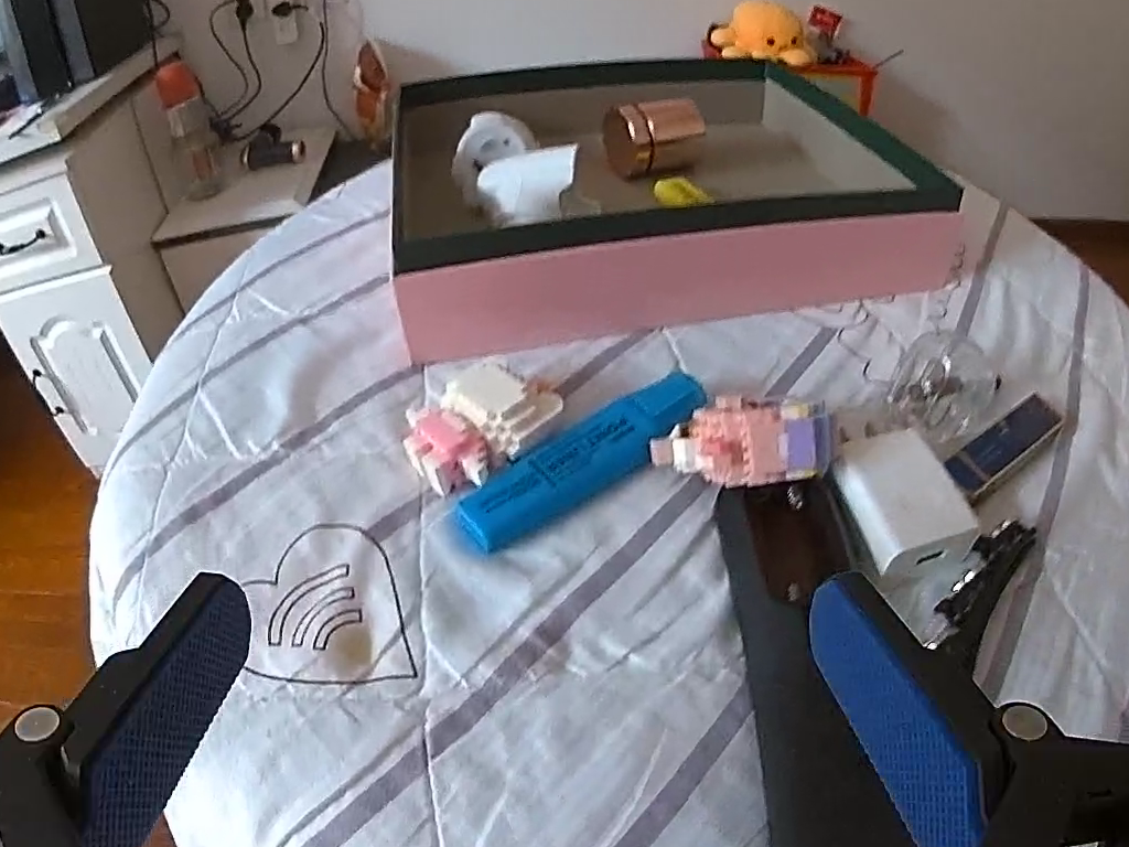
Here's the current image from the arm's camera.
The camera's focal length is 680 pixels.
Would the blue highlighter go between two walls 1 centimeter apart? No.
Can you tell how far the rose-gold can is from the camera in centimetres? 38.0
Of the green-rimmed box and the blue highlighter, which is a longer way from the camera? green-rimmed box
